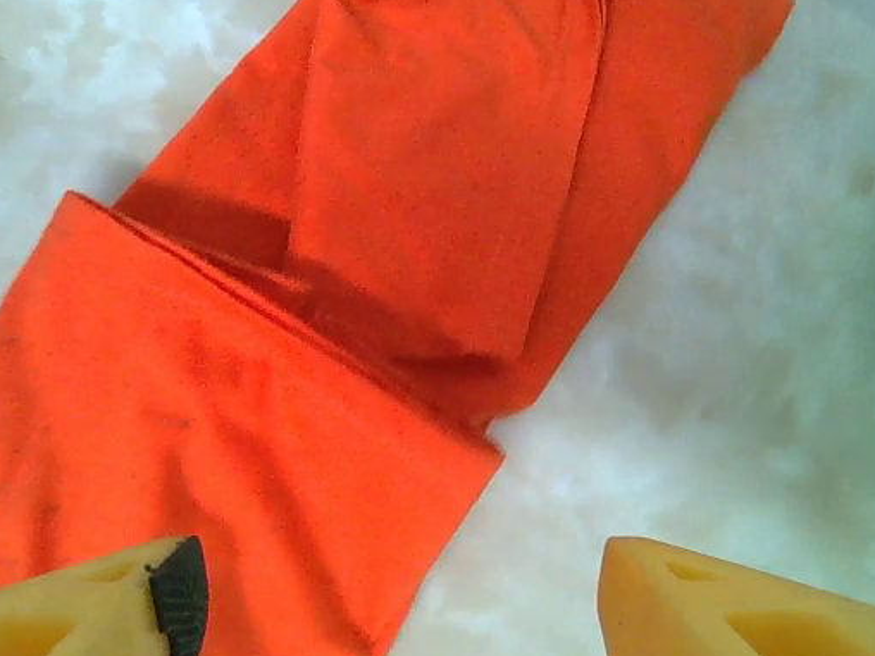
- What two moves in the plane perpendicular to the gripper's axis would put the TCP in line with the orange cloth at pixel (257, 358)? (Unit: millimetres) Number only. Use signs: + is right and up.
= [-44, -31]
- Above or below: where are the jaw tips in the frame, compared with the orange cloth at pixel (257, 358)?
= below
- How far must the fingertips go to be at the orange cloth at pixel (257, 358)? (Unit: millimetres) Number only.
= 127
